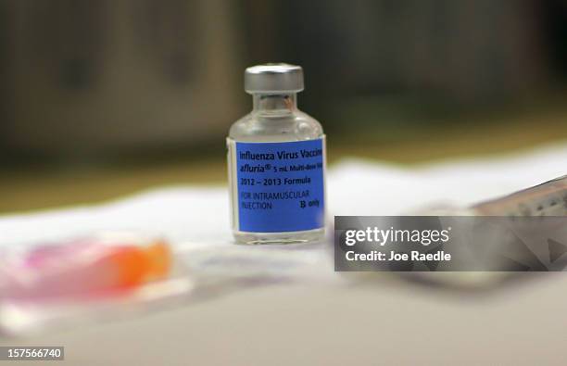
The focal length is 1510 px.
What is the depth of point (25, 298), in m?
0.318
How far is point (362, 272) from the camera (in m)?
0.329
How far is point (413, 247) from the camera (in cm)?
32.7
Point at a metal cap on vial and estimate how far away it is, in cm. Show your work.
Position in the image: (273, 79)
Endpoints: (245, 80), (302, 78)
Apparent span = sqrt((302 - 245)^2 + (80 - 78)^2) = 57 px
True span ≈ 1.3 cm
Distance = focal length * true span / apparent span = 1510 * 1.3 / 57 = 34.4 cm
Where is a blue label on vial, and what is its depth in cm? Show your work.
Position in the image: (280, 186)
Endpoints: (270, 232), (291, 142)
Apparent span = sqrt((291 - 270)^2 + (232 - 142)^2) = 92 px
True span ≈ 2.1 cm
Distance = focal length * true span / apparent span = 1510 * 2.1 / 92 = 34.5 cm
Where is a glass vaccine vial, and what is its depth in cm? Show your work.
Position in the image: (275, 162)
Endpoints: (273, 64), (279, 242)
Apparent span = sqrt((279 - 273)^2 + (242 - 64)^2) = 178 px
True span ≈ 4.1 cm
Distance = focal length * true span / apparent span = 1510 * 4.1 / 178 = 34.8 cm
